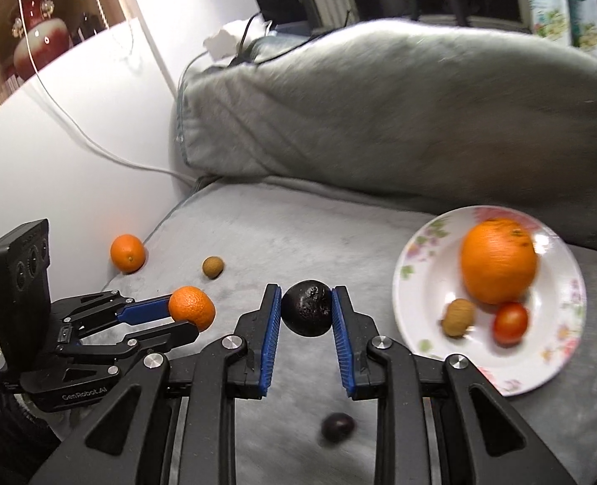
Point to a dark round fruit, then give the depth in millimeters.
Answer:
[306,308], 112 millimeters

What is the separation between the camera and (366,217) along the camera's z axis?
0.29 metres

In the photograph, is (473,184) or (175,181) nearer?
(473,184)

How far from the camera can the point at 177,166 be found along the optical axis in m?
0.46

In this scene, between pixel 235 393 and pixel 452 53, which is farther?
pixel 452 53

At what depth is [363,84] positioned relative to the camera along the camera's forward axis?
0.20 m

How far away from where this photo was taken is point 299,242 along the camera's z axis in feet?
0.99

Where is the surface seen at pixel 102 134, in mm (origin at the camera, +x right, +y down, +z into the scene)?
(-337, -178, 318)

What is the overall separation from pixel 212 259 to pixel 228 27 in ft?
1.05

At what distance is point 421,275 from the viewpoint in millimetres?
201

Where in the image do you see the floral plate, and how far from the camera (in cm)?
(423, 290), 19.5 cm

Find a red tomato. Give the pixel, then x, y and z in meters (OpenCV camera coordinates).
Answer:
(509, 323), at (0.152, 0.062, 0.134)

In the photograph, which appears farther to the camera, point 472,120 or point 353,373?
point 472,120

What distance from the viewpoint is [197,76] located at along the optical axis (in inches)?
14.97

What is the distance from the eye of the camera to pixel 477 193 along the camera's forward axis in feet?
0.68

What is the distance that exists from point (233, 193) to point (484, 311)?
399mm

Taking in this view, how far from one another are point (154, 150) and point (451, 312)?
508 millimetres

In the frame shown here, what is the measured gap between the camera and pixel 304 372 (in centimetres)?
19.6

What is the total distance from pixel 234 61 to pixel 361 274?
356mm

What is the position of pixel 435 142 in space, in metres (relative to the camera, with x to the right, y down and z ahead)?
(0.123, -0.089, 0.195)

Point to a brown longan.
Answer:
[458, 316]
